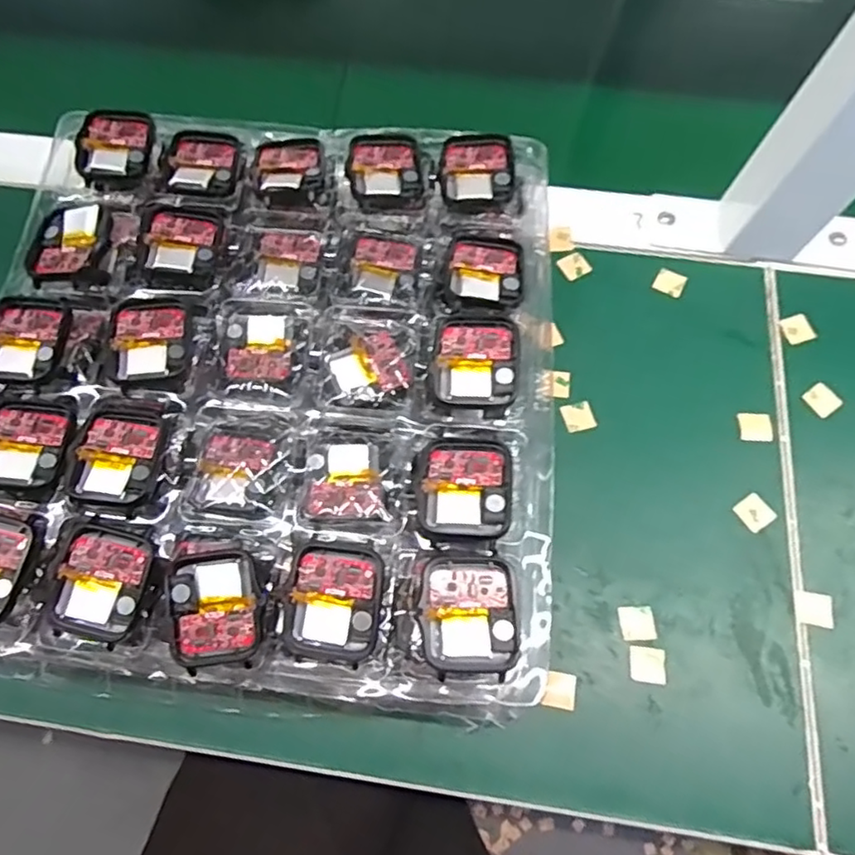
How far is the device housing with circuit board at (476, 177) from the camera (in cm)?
31.1
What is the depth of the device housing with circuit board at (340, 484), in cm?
26.7
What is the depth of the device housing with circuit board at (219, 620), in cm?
24.2
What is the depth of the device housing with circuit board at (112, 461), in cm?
26.2
